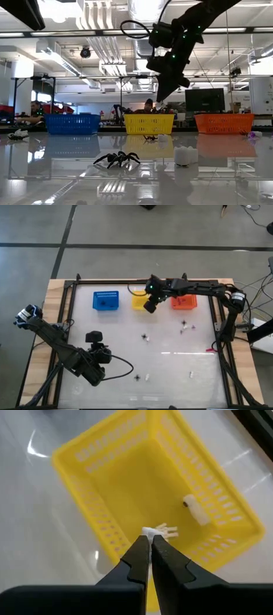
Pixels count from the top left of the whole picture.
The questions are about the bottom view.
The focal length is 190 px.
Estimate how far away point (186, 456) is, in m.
0.186
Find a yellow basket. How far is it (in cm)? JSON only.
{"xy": [124, 479], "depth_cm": 21.0}
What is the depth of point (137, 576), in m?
0.063
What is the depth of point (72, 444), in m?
0.160
